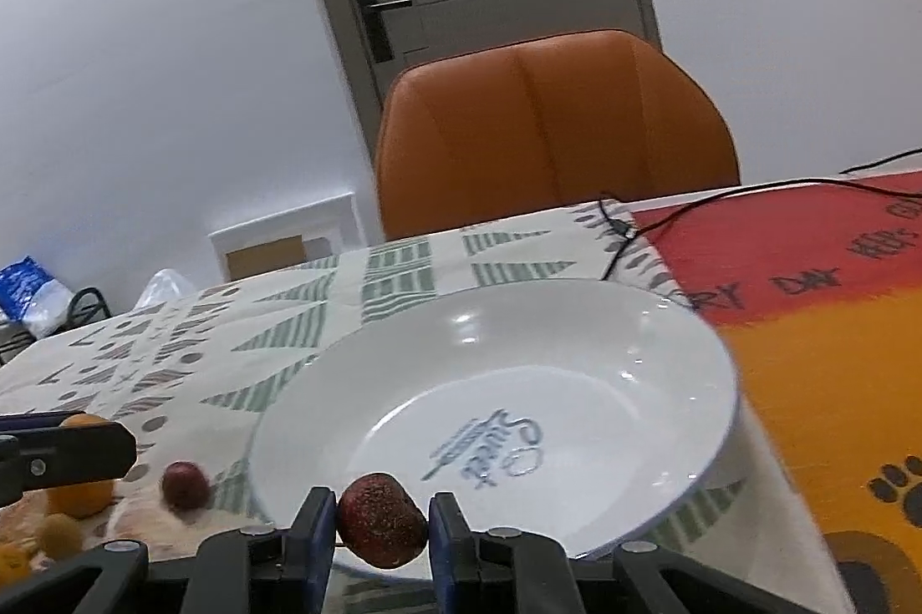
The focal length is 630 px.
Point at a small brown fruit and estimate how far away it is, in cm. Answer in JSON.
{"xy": [379, 520], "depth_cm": 12.4}
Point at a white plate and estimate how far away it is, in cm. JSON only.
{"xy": [570, 408], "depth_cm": 27.5}
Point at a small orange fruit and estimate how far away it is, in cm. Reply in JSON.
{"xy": [78, 502], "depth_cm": 30.2}
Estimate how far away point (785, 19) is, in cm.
81.8
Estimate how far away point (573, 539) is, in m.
0.199
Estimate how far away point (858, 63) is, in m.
0.661
